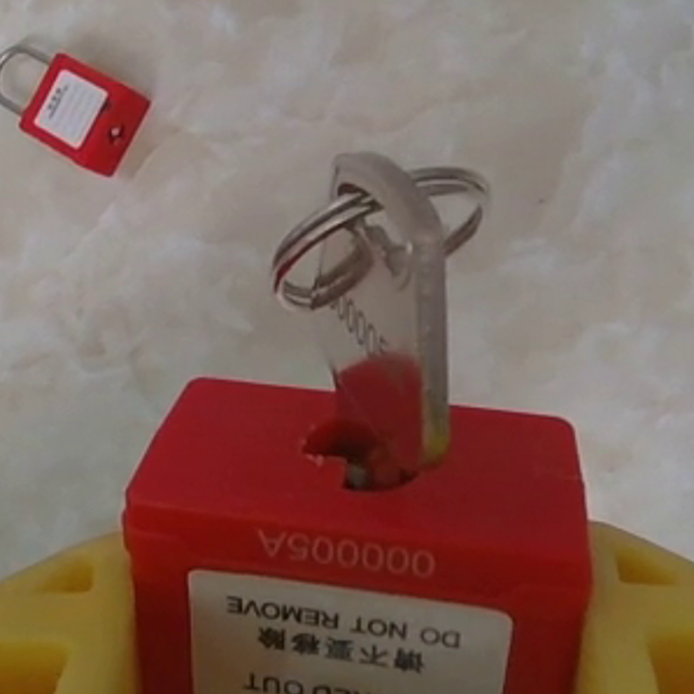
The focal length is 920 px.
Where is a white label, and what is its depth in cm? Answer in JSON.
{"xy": [327, 685], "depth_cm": 8.0}
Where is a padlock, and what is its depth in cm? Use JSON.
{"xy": [78, 112], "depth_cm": 39.0}
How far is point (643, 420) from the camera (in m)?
0.29
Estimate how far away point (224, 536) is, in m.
0.08
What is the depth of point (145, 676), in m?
0.07
